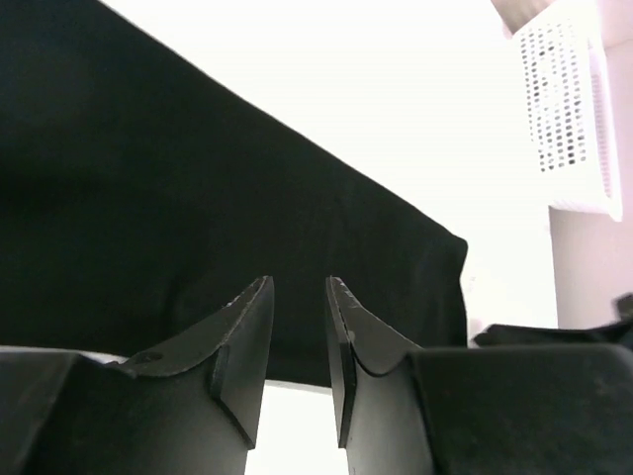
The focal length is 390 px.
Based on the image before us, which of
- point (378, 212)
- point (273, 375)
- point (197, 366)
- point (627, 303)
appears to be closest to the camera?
point (197, 366)

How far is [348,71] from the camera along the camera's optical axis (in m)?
0.32

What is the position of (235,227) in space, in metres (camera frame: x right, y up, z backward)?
(-0.043, 0.009, -0.225)

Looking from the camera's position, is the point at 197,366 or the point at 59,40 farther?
the point at 59,40

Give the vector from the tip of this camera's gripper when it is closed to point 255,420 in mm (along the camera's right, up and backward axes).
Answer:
(-11, -35, 39)

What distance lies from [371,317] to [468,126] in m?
0.46

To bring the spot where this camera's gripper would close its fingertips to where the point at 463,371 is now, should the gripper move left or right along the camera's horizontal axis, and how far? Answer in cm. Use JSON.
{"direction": "right", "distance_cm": 1.8}

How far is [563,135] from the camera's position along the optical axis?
0.56 meters

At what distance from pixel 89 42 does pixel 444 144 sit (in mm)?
362

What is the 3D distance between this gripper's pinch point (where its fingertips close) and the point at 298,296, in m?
0.10

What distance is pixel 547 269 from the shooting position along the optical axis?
0.67m

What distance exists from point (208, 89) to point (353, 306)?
17.1 cm

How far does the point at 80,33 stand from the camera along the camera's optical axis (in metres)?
0.18

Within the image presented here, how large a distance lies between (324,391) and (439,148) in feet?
0.96

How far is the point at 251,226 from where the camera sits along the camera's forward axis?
23.2 centimetres

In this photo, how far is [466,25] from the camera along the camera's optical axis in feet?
1.71

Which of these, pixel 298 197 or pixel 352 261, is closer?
pixel 298 197

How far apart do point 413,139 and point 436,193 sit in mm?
64

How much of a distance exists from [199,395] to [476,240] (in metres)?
0.47

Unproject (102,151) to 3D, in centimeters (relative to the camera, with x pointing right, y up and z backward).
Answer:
(-9.7, 4.3, -17.9)

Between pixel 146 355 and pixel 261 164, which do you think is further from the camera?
pixel 261 164

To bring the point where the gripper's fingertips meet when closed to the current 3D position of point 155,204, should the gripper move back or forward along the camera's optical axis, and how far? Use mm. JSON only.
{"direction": "forward", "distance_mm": 45}

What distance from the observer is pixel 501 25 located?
24.68 inches

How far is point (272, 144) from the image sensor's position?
0.25 meters

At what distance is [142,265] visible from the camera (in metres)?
0.19

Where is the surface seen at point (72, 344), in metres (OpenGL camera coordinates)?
(-0.101, -0.044, -0.163)

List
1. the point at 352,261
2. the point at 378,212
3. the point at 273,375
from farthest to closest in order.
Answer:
the point at 378,212 → the point at 352,261 → the point at 273,375
